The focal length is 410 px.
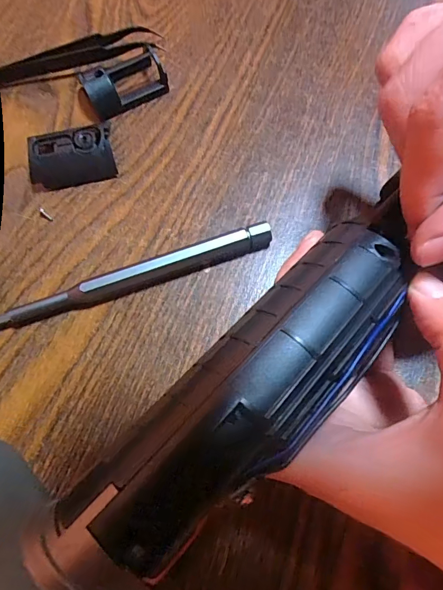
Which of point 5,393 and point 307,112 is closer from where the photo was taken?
point 5,393

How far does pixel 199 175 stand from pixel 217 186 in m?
0.012

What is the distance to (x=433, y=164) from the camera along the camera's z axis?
0.353 feet

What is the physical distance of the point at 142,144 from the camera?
0.730ft

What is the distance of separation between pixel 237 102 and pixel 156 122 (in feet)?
0.154

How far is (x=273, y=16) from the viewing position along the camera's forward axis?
252mm

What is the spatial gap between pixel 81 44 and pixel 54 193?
9.2 cm

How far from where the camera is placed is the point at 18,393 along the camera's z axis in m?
0.179

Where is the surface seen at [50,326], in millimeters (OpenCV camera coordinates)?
(-79, 15, 190)

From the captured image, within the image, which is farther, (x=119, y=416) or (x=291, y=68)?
(x=291, y=68)

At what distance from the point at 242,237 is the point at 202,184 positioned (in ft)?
0.137

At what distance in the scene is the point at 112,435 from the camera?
172mm

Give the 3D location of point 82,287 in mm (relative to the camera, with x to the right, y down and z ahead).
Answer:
(-62, -3, 185)

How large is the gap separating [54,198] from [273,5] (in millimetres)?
181

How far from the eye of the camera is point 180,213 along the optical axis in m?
0.207

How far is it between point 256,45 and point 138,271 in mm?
159

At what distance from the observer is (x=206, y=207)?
0.683 feet

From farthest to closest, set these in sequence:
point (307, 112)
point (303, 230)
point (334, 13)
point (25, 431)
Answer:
point (334, 13) → point (307, 112) → point (303, 230) → point (25, 431)

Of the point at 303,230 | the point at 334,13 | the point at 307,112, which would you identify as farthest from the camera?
the point at 334,13

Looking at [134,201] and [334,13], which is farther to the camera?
[334,13]

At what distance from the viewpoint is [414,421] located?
12.0 cm

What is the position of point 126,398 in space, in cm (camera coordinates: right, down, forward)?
(-4.1, 4.5, 17.7)

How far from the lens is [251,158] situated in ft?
0.713
